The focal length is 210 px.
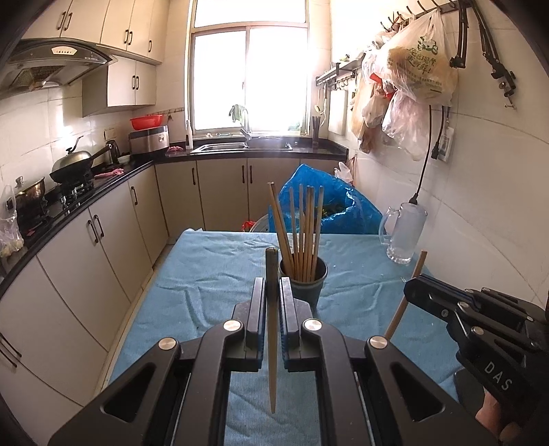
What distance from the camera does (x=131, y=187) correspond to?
109.7cm

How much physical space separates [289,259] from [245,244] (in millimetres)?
227

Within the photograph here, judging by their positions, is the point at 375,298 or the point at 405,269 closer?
the point at 375,298

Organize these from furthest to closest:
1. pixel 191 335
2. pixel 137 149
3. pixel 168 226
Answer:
1. pixel 168 226
2. pixel 137 149
3. pixel 191 335

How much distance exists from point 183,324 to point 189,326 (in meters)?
0.012

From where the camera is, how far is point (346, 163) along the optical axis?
1.375 meters

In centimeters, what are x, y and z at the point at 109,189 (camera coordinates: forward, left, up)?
(89.1, 89.4, 21.9)

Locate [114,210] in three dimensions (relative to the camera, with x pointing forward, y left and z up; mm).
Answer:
(948, 895, 108)

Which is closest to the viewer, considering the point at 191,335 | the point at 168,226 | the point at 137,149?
the point at 191,335

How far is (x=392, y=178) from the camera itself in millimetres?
827

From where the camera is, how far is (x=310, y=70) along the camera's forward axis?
58.58 inches

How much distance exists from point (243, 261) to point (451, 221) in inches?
24.91

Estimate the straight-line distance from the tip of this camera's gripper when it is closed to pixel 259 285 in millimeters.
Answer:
21

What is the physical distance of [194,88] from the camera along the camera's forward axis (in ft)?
5.283

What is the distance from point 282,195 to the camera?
782mm

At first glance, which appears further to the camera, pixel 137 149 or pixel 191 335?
pixel 137 149

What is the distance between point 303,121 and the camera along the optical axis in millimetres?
1799

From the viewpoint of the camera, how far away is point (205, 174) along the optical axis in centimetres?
143.3

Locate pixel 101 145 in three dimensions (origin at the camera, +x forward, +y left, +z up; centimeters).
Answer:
(122.0, 143.0, 70.3)

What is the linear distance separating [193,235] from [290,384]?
47.3 cm

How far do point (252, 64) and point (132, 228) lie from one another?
5.695 feet

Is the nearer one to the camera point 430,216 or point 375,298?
point 375,298

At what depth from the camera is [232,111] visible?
1510 millimetres

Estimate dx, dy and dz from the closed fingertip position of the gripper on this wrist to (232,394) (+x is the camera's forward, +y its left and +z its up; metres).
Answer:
(0.101, 0.058, -0.202)

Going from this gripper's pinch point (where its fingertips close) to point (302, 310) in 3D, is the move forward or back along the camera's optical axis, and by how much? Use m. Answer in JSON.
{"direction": "back", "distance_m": 0.037}

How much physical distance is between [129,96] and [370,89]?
5.545ft

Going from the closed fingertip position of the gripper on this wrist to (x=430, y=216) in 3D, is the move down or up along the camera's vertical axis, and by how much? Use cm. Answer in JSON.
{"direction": "up", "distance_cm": 8.2}
